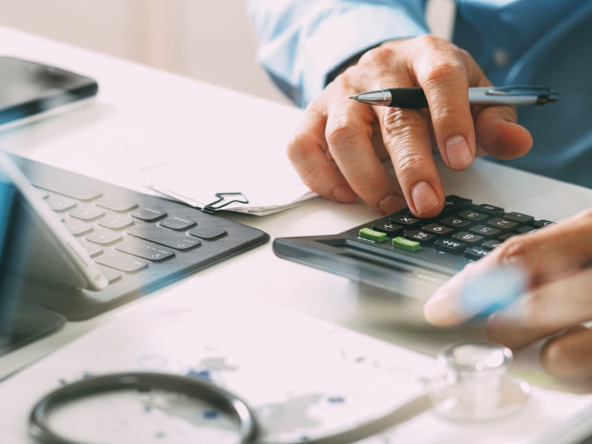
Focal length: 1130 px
real length of the silver ballpoint pen @ column 473, row 96?

It's 5.5 in long.

0.9 in wide hole, the stethoscope chest piece @ column 477, row 382 pass or not
(yes/no)

no

How wide does the pen clip @ column 524, row 91 measure?

The pen clip @ column 524, row 91: about 0.3 in.

I'd like the real length of the black calculator @ column 411, row 244, please.

around 5.9 in

Please estimate the real-world length of the pen clip @ column 524, row 91, taking its longest visible dimension.

1.9 in, roughly.

Determine whether the pen clip @ column 524, row 91 or the stethoscope chest piece @ column 477, row 382 is closer to the camera.

The stethoscope chest piece is closer.

